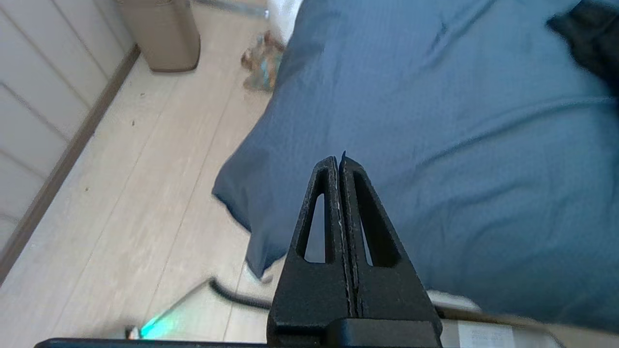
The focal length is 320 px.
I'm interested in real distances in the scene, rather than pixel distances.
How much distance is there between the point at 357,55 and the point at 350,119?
7.8 cm

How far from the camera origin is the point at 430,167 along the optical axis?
0.322m

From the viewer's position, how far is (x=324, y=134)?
33.0 centimetres

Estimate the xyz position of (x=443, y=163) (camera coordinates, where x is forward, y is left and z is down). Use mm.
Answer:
(323, -137, -15)

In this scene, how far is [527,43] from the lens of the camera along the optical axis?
0.392 m

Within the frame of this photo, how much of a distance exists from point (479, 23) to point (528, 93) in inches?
4.52

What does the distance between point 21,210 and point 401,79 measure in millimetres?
730

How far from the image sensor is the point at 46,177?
655mm

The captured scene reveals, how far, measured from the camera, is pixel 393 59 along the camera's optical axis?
354mm

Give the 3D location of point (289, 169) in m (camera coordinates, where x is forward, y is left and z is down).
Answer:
(0.343, 0.021, -0.009)

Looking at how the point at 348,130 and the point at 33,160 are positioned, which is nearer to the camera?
the point at 348,130

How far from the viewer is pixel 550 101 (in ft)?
1.143

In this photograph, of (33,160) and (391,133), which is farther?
(33,160)

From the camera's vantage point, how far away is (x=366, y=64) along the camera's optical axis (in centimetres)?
34.8

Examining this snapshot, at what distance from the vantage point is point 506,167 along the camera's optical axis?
324mm

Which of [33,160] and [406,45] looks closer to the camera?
[406,45]

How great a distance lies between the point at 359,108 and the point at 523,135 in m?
0.178

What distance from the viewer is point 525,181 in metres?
0.320

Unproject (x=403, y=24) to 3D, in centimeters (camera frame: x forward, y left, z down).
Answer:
(37.9, -11.3, -18.5)

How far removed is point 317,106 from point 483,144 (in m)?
0.179

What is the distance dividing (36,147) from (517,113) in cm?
80.7
